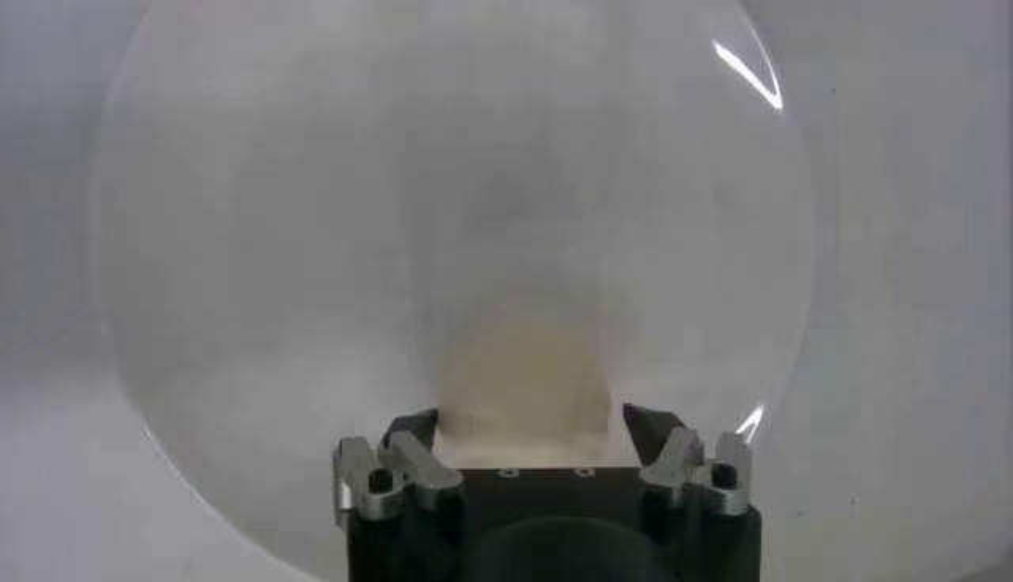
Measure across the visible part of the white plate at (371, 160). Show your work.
Real size: about 31.1 cm
Edge pixels: (103, 289), (809, 289)
Size in pixels = 809 - 103 = 706 px
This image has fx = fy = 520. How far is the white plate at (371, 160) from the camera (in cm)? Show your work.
Distance = focal length * real size / size in pixels = 520 * 31.1 / 706 = 22.9 cm
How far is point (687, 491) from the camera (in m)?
0.155
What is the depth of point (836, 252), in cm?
30.1
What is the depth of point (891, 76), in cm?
30.4
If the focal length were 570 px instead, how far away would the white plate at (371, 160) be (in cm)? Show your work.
Distance = focal length * real size / size in pixels = 570 * 31.1 / 706 = 25.1 cm
